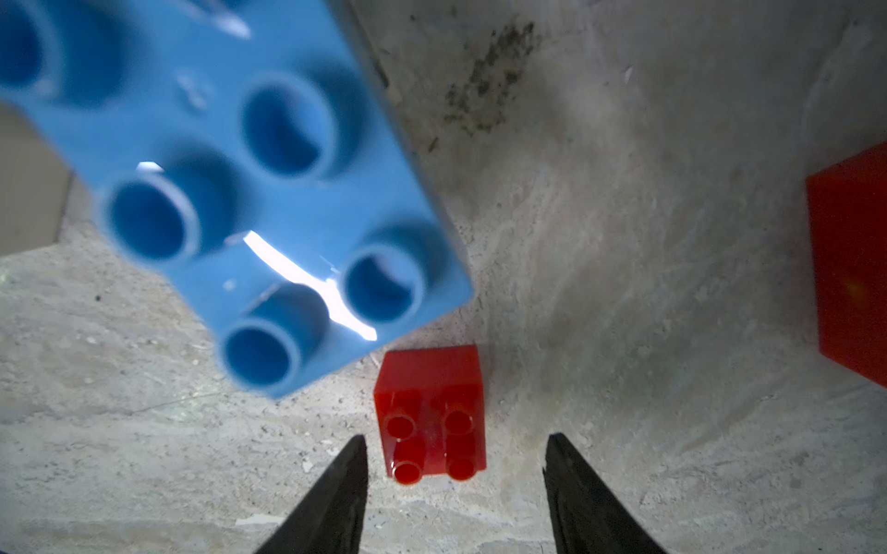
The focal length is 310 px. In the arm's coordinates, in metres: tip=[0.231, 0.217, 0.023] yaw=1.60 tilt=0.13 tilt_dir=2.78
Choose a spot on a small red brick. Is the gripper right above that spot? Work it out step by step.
Small red brick: at (432, 412)
Spot straight below the gripper: (453, 450)
Offset right in the picture ≈ -0.007 m
Offset up in the picture ≈ 0.015 m
Picture right, in the arm's axes = (cos(yaw), sin(yaw)) = (cos(1.60), sin(1.60)) = (-0.029, 1.000)
Picture up, in the arm's axes = (-sin(yaw), cos(yaw)) = (-1.000, -0.029)
Move = offset right × picture right + offset up × picture up = -0.007 × (-0.029, 1.000) + 0.015 × (-1.000, -0.029) = (-0.015, -0.007) m
Target = tip + move = (0.231, 0.217) + (-0.015, -0.007) = (0.216, 0.210) m
Length of the move = √((-0.015)² + (-0.007)²) = 0.017 m
Lined up (within 0.02 m)? 0.017 < 0.02, so yes
